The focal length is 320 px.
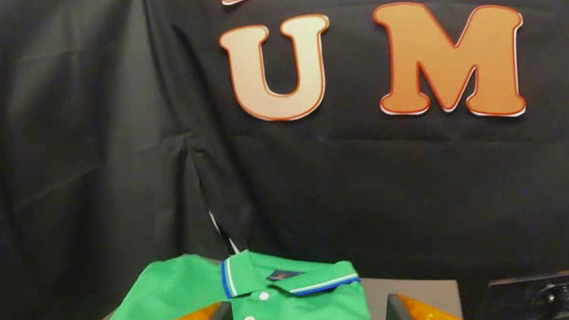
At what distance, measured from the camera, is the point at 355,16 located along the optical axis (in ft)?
2.57

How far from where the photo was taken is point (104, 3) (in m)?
0.84

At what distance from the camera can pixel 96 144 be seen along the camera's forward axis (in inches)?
34.83

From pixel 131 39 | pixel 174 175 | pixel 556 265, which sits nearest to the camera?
pixel 556 265

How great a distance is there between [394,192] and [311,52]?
52.3 centimetres

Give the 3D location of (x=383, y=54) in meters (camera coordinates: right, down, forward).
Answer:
(0.257, -0.328, 0.778)

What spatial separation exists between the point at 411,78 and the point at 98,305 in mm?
1258

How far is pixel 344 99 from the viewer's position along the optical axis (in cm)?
86.2

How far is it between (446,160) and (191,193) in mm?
933

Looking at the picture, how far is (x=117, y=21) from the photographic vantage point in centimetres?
90.3

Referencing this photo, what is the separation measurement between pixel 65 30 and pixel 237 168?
0.86 meters

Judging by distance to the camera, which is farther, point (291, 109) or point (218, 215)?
point (218, 215)

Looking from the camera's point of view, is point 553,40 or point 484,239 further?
point 484,239

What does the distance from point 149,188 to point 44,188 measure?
39.8 cm

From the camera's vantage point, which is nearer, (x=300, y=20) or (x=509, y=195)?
(x=509, y=195)

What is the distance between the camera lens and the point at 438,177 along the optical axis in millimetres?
798

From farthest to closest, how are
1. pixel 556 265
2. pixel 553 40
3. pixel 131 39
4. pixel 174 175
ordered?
pixel 174 175, pixel 131 39, pixel 556 265, pixel 553 40

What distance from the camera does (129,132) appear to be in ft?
3.25

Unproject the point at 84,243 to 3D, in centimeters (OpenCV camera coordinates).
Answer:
(-64.2, 28.6, 83.0)

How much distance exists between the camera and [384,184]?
881 mm

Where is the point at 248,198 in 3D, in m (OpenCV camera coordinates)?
(-0.140, 0.171, 1.218)

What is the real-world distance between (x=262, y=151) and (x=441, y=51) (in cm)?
66.0

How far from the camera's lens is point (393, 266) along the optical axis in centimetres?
96.2
